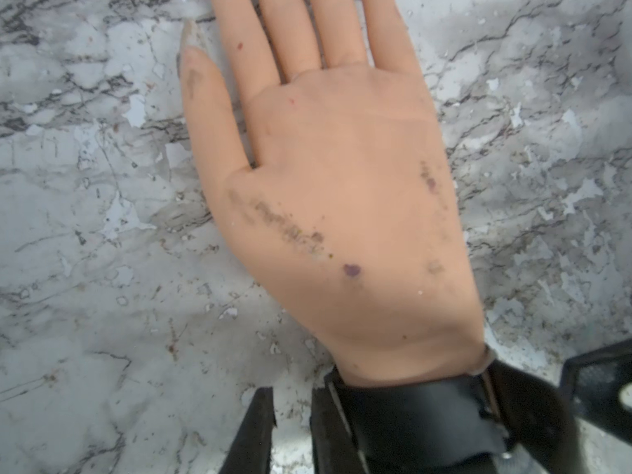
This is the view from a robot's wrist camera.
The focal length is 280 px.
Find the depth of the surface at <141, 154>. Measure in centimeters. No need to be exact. 11 centimeters.
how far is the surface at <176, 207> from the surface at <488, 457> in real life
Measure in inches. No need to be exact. 5 inches.
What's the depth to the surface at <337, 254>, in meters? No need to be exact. 0.09 meters.
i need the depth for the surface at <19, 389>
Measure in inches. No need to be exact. 4 inches.
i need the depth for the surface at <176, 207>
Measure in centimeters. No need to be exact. 11 centimeters.
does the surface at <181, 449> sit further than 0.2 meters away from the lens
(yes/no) No.
